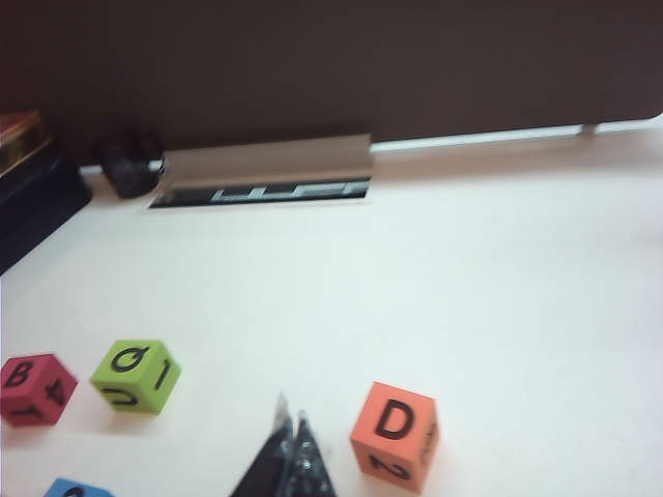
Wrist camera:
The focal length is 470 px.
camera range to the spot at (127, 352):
18.1 inches
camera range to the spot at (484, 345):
17.7 inches
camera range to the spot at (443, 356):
17.6 inches
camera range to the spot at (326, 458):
15.4 inches
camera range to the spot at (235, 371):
18.9 inches
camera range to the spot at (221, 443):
16.5 inches
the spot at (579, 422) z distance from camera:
14.7 inches
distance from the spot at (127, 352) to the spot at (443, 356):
12.0 inches
